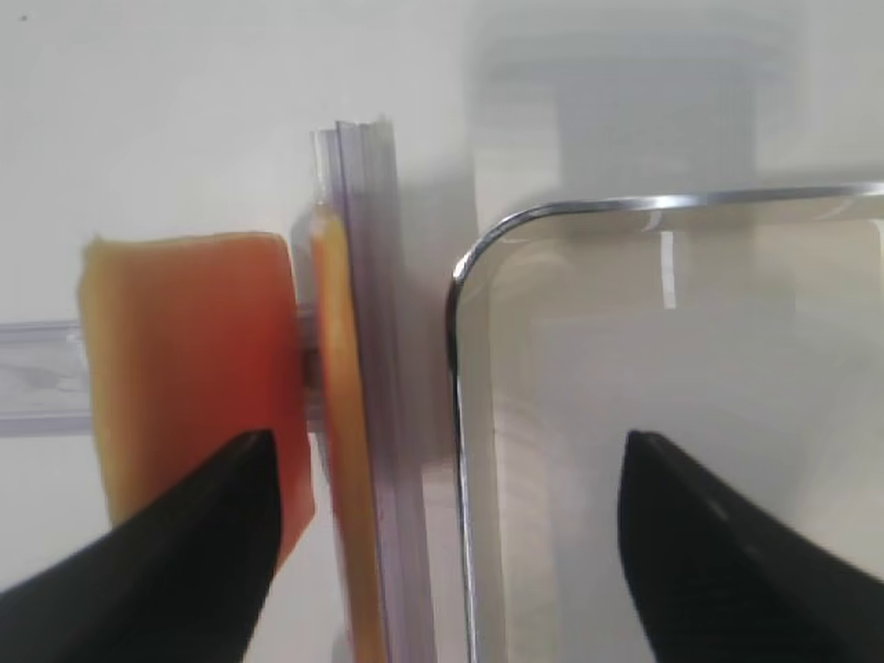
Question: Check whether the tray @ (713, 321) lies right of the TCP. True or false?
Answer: true

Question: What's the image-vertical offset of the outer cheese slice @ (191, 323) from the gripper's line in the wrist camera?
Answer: 21 millimeters up

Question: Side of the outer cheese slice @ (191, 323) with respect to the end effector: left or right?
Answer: left

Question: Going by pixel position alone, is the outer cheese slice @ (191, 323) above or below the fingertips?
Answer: above

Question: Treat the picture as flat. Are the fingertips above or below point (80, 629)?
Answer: above

